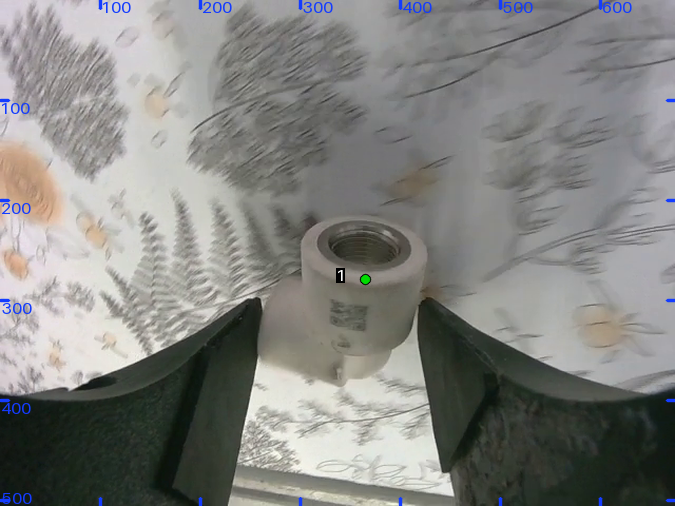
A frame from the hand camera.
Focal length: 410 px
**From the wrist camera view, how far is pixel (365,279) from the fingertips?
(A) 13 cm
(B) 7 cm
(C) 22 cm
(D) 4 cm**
D

